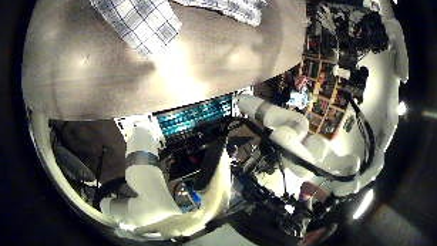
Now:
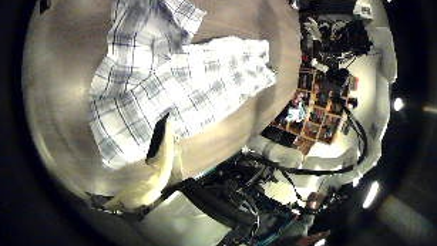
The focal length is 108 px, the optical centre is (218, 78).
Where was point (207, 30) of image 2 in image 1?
out of view
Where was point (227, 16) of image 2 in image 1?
out of view
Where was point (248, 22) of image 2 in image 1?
out of view
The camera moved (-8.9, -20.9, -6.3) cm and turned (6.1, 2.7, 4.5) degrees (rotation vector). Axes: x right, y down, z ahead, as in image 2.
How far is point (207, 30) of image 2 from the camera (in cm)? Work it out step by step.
Match in image 1: out of view, so can't triangulate
Depth by eye ≈ 23.6 cm
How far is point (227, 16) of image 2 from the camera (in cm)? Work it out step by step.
Match in image 1: out of view, so can't triangulate
Depth by eye ≈ 26.4 cm
